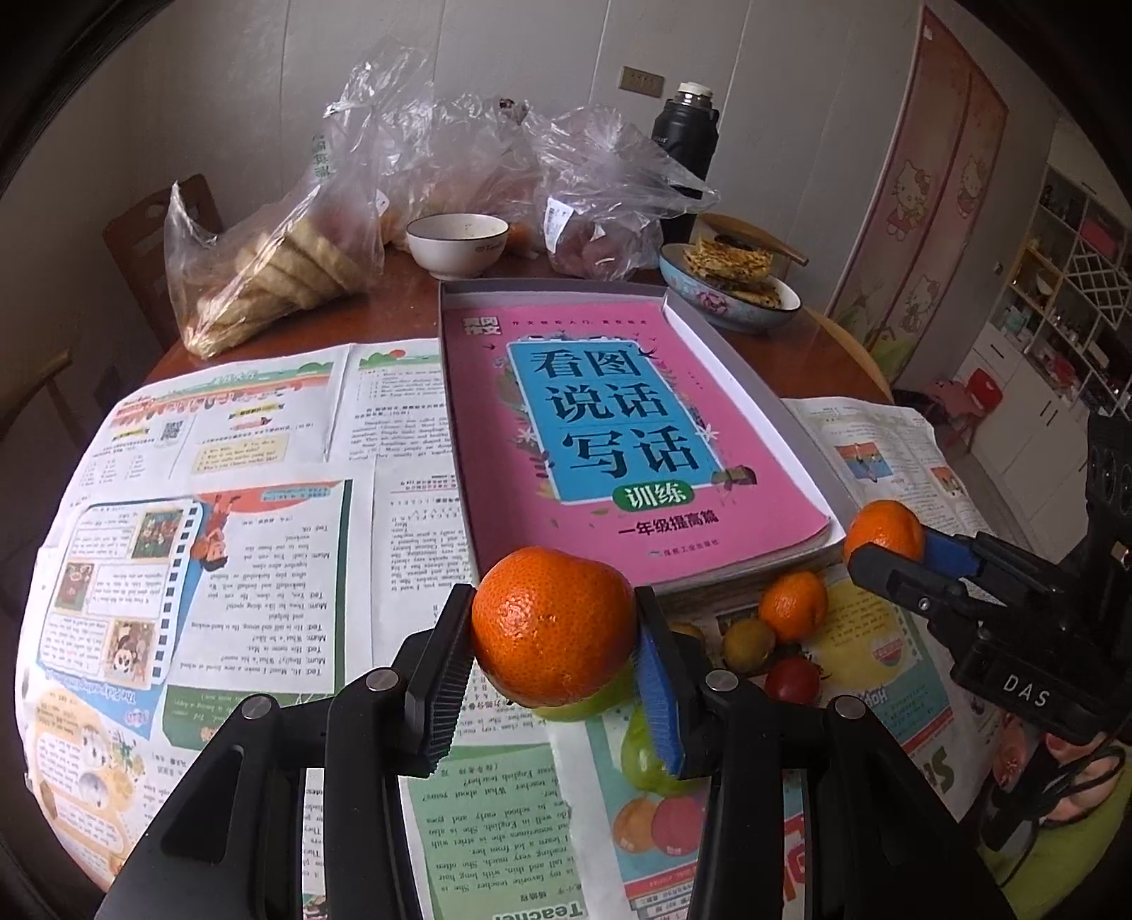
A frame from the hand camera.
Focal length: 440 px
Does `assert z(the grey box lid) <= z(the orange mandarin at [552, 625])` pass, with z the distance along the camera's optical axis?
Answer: no
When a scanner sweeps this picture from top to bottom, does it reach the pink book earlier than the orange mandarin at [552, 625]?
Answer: yes
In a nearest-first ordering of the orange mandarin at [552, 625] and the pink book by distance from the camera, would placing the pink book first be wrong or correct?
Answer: wrong
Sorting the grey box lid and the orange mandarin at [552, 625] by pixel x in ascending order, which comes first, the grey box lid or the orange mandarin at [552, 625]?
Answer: the orange mandarin
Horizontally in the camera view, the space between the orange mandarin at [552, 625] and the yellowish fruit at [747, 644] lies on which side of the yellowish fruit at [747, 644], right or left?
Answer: left
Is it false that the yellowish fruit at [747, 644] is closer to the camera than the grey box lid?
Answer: no
